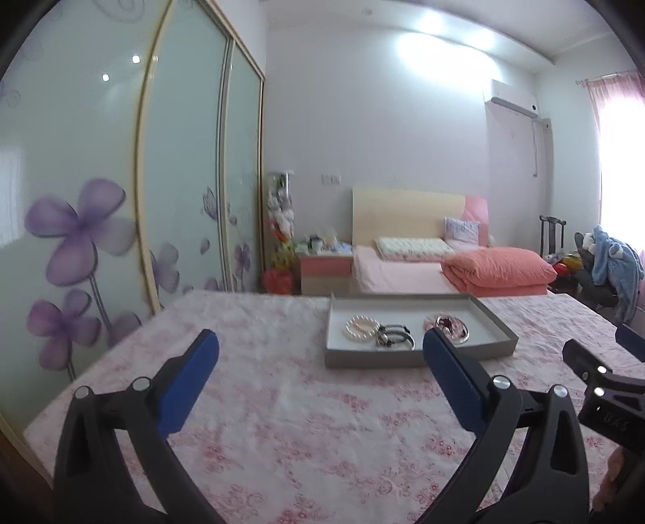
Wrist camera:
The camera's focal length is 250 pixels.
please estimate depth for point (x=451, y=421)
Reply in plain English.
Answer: By my estimate, point (x=451, y=421) is 0.21 meters from the camera.
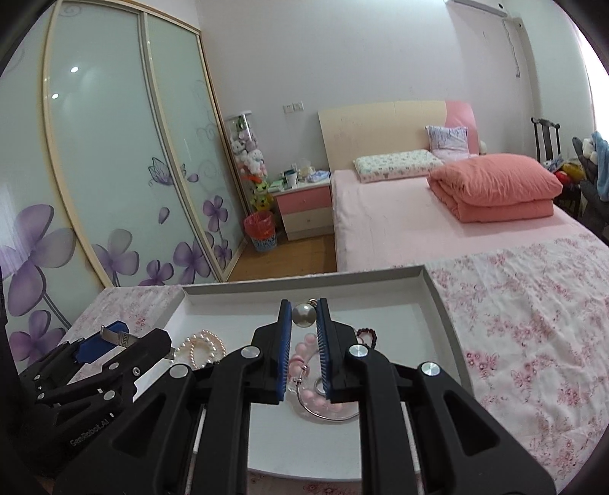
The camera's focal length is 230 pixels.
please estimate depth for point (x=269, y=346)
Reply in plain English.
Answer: By my estimate, point (x=269, y=346) is 0.08 meters from the camera.
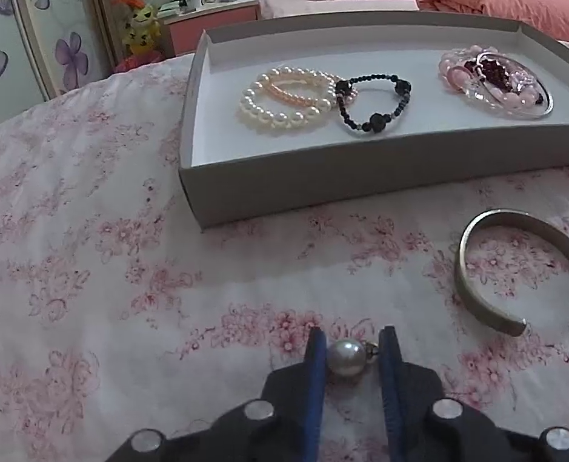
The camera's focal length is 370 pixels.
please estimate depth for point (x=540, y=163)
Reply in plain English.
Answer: By my estimate, point (x=540, y=163) is 0.17 meters from the camera.
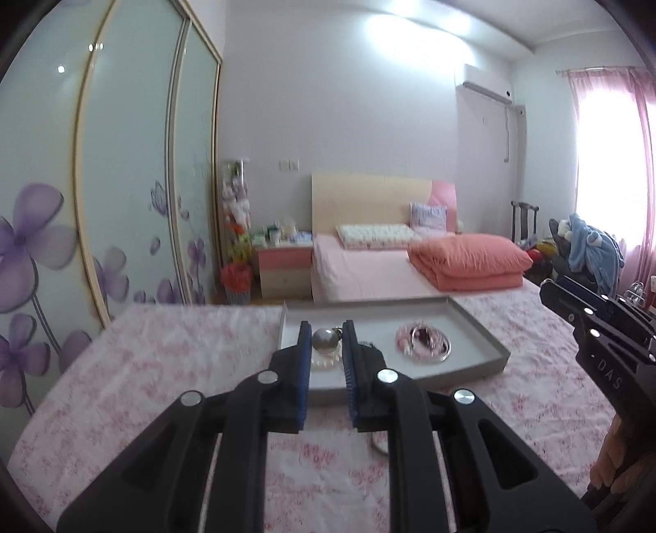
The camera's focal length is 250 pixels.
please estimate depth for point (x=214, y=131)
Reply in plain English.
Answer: By my estimate, point (x=214, y=131) is 1.85 meters from the camera.
